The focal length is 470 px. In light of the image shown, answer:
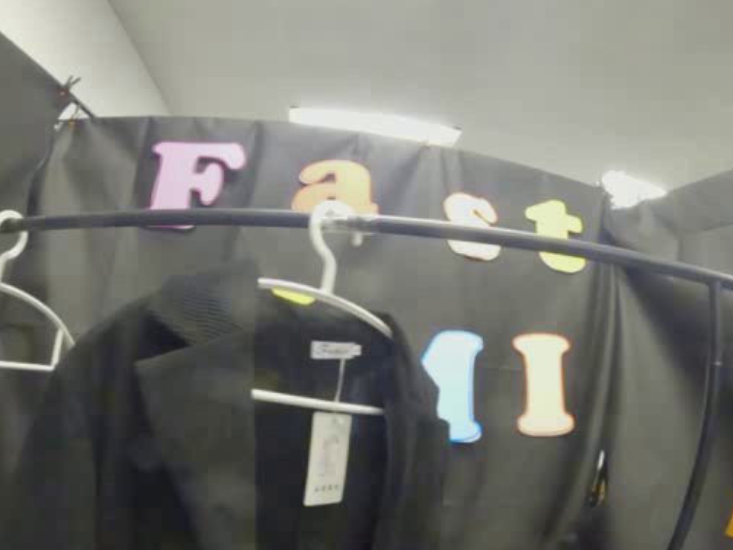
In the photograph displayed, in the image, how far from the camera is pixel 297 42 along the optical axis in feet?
8.013

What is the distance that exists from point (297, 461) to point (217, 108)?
3.188 m

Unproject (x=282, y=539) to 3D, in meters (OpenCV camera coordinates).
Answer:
(-0.065, 0.257, 0.336)

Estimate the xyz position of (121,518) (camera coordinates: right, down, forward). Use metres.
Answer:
(-0.136, 0.154, 0.201)

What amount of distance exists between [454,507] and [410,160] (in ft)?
3.484

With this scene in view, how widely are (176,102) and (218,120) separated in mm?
1935

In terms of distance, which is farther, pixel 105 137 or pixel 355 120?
pixel 355 120

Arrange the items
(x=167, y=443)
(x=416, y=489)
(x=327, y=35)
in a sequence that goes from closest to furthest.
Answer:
(x=167, y=443), (x=416, y=489), (x=327, y=35)

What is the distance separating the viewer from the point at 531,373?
1.108 m

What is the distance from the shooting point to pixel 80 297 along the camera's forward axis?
1.010m

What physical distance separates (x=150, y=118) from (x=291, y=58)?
1.643m

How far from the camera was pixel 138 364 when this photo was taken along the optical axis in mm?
238

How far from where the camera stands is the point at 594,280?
1.207 meters

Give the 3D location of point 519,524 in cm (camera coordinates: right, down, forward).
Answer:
(43.8, 69.8, 100.6)

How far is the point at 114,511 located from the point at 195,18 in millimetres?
2778

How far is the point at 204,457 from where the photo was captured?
22.6 centimetres

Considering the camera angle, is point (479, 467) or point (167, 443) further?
point (479, 467)

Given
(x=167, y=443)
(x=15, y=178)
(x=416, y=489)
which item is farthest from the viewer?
(x=15, y=178)

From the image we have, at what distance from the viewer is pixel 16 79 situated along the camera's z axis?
96.5cm

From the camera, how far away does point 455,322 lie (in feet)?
3.711

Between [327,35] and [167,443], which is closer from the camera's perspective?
[167,443]

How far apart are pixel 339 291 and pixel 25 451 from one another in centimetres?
95.4

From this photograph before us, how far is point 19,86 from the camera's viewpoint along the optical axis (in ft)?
3.215
